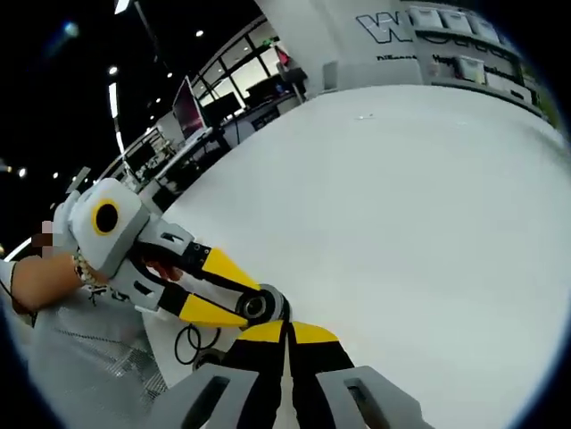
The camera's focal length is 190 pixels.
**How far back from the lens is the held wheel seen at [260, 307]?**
5.2 in

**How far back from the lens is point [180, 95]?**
20.6 in

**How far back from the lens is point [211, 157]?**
88.8 in

